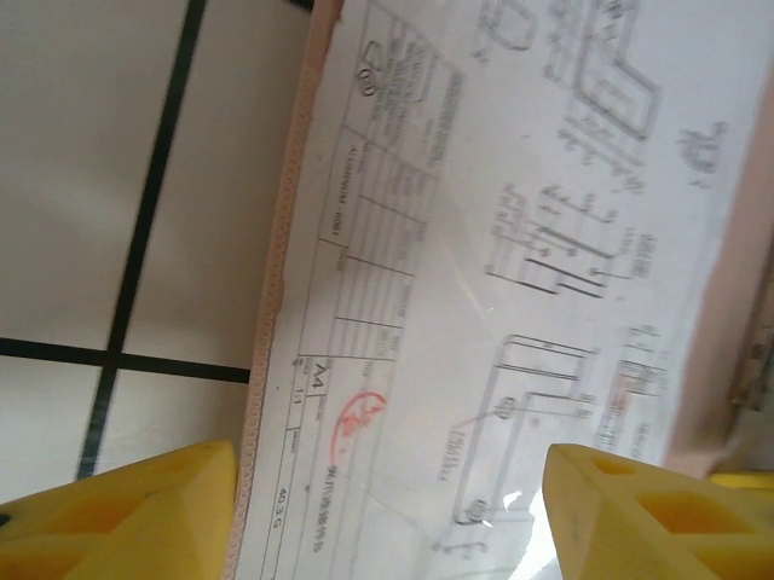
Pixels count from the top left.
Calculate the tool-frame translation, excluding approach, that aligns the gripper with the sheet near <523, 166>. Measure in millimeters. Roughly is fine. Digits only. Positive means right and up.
+46, +38
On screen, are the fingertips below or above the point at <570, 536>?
above
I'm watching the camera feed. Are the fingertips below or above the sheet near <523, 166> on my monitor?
below
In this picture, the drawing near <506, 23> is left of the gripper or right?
right
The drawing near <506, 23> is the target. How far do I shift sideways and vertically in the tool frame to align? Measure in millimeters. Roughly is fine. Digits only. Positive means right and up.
+37, +82
